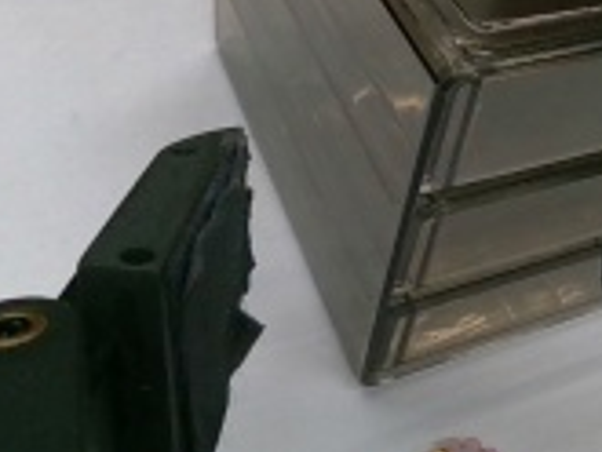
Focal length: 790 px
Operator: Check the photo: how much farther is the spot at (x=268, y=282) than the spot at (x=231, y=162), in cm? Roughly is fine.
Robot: Around 12 cm deeper.
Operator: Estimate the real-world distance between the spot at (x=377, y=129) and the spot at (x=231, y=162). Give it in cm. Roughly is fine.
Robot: ~5 cm
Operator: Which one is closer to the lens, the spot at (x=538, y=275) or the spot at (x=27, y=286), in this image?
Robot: The spot at (x=538, y=275) is nearer.
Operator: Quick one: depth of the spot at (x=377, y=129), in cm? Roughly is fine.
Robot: 15 cm or so.
